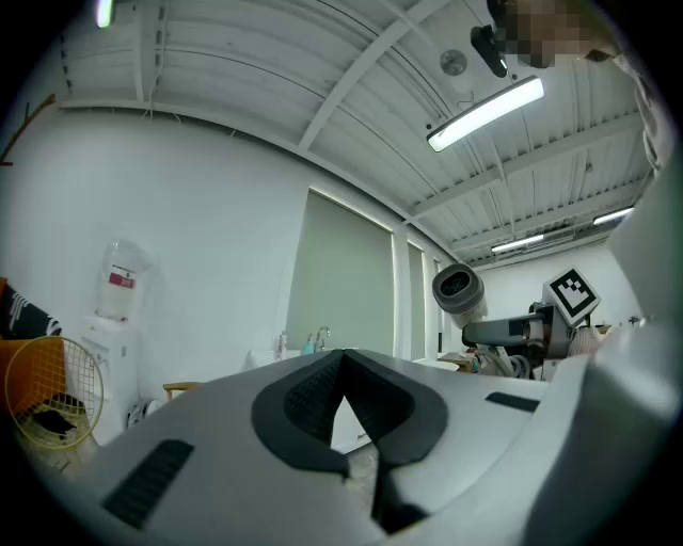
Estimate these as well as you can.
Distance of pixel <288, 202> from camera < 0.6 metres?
No.
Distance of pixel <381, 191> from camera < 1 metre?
No.
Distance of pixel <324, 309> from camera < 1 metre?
No.
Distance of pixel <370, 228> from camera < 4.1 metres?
Yes.
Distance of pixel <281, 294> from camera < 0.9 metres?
No.
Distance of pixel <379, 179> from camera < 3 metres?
Yes.
